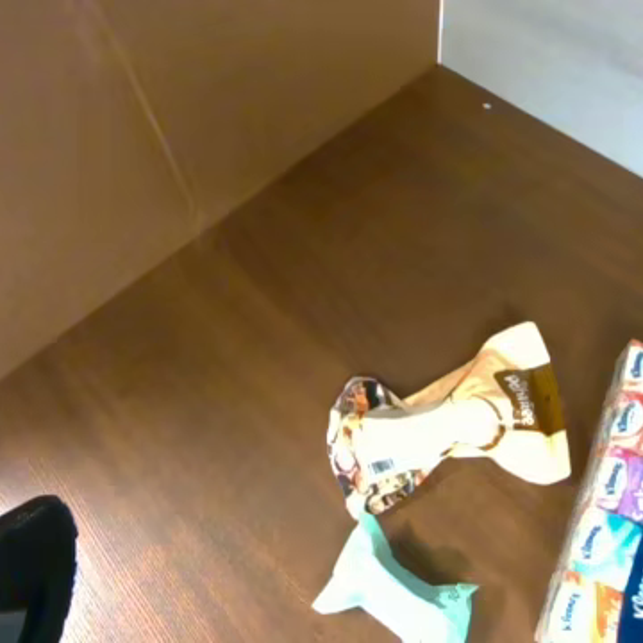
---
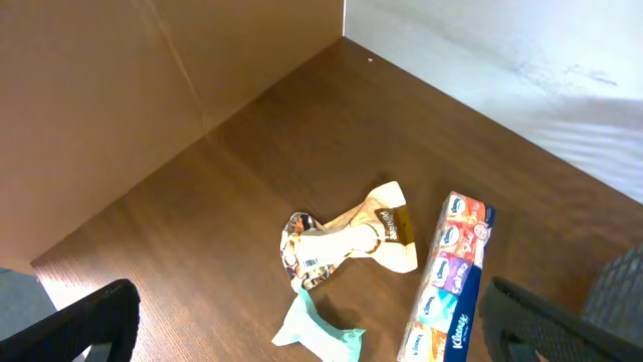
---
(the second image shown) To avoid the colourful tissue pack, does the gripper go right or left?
left
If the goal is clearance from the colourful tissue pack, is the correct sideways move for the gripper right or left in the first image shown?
left
